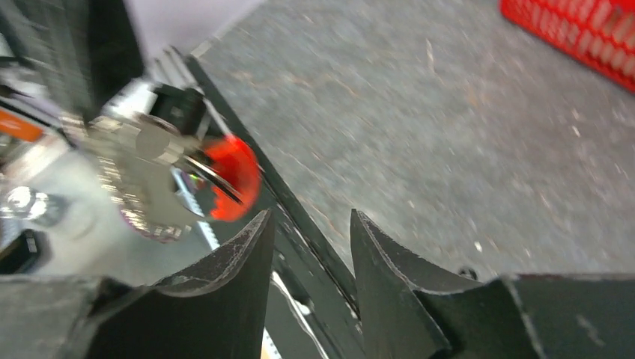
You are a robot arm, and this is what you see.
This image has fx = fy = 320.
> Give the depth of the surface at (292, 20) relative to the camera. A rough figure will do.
642 millimeters
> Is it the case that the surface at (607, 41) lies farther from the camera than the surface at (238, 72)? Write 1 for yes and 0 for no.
0
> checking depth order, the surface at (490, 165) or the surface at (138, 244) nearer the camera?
The surface at (490, 165)
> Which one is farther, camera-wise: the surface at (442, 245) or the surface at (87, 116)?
The surface at (442, 245)
